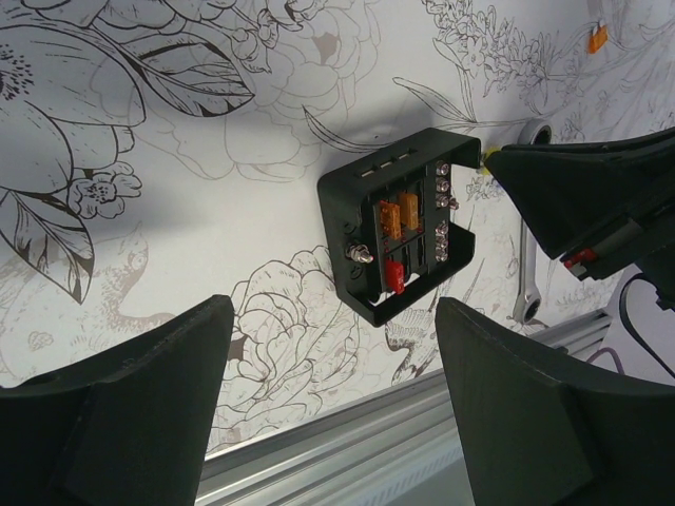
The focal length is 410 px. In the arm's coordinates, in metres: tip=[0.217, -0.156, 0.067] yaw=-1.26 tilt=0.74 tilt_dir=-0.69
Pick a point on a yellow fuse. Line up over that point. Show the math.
Yellow fuse: at (406, 199)
Spot straight below the gripper: (241, 241)
Offset right in the image ≈ 0.075 m
Offset up in the image ≈ 0.013 m
Image right, in the arm's axes = (cos(yaw), sin(yaw)) = (cos(-1.26), sin(-1.26)) = (0.306, -0.952)
Image up, in the arm's axes = (-sin(yaw), cos(yaw)) = (0.952, 0.306)
Move = offset right × image right + offset up × image up = 0.075 × (0.306, -0.952) + 0.013 × (0.952, 0.306) = (0.035, -0.067) m
Goal = tip + move = (0.217, -0.156) + (0.035, -0.067) = (0.252, -0.223) m
Distance to move = √(0.035² + (-0.067)²) = 0.076 m
Lined up to begin with (within 0.02 m)? 0.076 ≥ 0.02, so no
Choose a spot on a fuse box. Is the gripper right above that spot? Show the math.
Fuse box: at (397, 245)
Spot straight below the gripper: (241, 241)
Offset right in the image ≈ 0.079 m
Offset up in the image ≈ -0.017 m
Image right, in the arm's axes = (cos(yaw), sin(yaw)) = (cos(-1.26), sin(-1.26)) = (0.306, -0.952)
Image up, in the arm's axes = (-sin(yaw), cos(yaw)) = (0.952, 0.306)
Move = offset right × image right + offset up × image up = 0.079 × (0.306, -0.952) + (-0.017) × (0.952, 0.306) = (0.008, -0.080) m
Goal = tip + move = (0.217, -0.156) + (0.008, -0.080) = (0.225, -0.236) m
Distance to move = √(0.008² + (-0.080)²) = 0.080 m
Lined up (within 0.02 m)? 0.080 ≥ 0.02, so no
